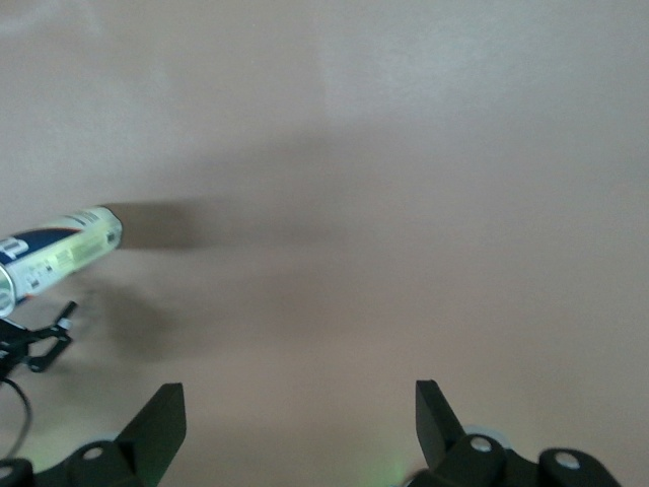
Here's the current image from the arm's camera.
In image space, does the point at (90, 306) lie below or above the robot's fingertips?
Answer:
above
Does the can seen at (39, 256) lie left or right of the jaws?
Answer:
left
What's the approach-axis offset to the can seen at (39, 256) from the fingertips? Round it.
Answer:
approximately 0.29 m
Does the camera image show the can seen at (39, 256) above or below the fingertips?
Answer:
above
